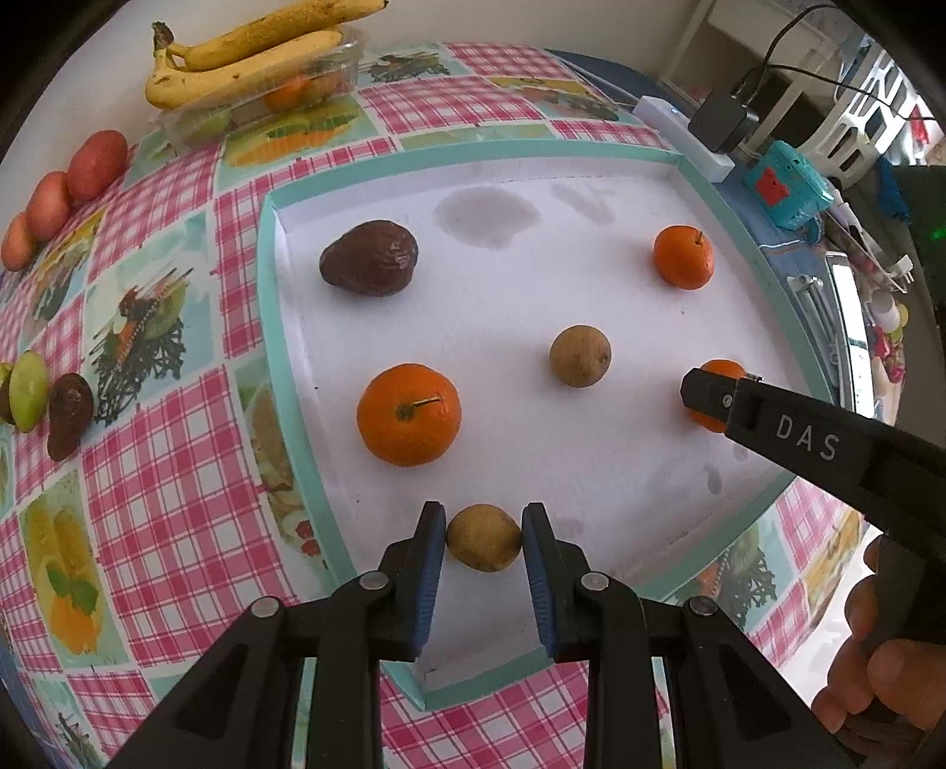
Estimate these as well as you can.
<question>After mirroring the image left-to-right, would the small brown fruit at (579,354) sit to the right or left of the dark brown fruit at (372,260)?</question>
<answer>Left.</answer>
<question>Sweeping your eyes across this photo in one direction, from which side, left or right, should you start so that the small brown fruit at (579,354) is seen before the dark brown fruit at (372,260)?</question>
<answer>Right.</answer>
